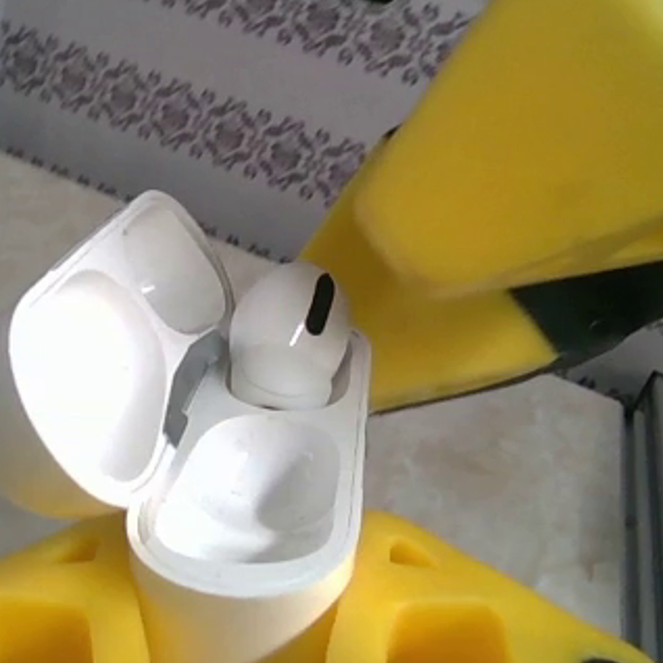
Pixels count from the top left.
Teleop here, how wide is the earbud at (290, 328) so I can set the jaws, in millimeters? 15 millimeters
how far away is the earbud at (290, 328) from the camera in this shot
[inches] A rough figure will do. 4 inches
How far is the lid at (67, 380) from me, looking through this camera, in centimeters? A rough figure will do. 7 centimeters
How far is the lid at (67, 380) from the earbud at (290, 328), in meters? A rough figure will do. 0.03 meters
